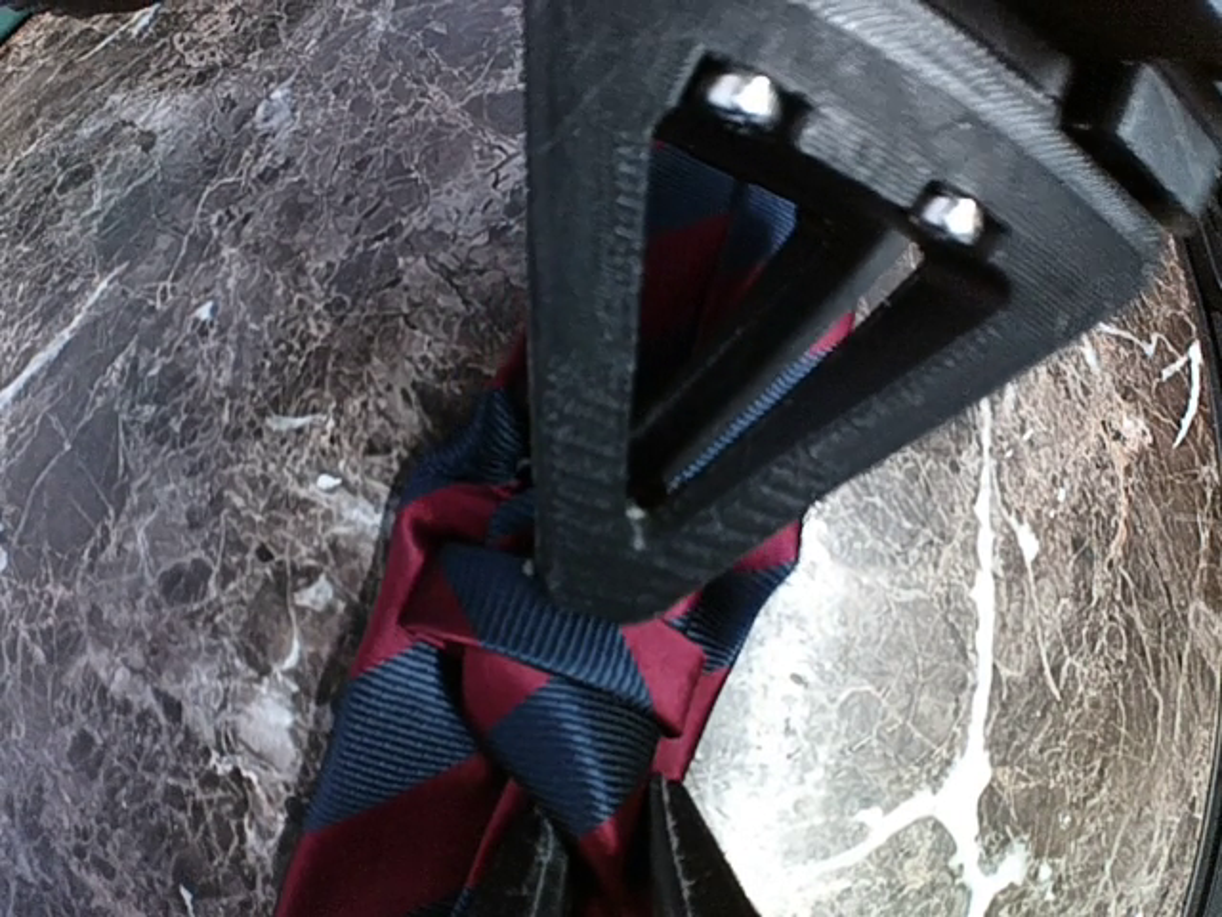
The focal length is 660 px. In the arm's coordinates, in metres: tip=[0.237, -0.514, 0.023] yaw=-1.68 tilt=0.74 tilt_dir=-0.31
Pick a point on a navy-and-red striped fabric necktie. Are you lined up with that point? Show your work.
Navy-and-red striped fabric necktie: pixel (493, 702)
Where the gripper would land if it went straight down: (602, 799)
Error right in the image ≈ -0.018 m
Error up in the image ≈ 0.018 m
Image right, in the arm's axes = (cos(yaw), sin(yaw)) = (cos(-1.68), sin(-1.68)) = (-0.109, -0.994)
Image up, in the arm's axes = (-sin(yaw), cos(yaw)) = (0.994, -0.109)
Move = error right · image right + error up · image up = -0.018 · (-0.109, -0.994) + 0.018 · (0.994, -0.109) = (0.020, 0.016) m
Target = tip + move = (0.237, -0.514) + (0.020, 0.016) = (0.257, -0.498) m
Distance to move = √(0.020² + 0.016²) = 0.026 m
Lined up (within 0.02 m)? 0.026 ≥ 0.02, so no
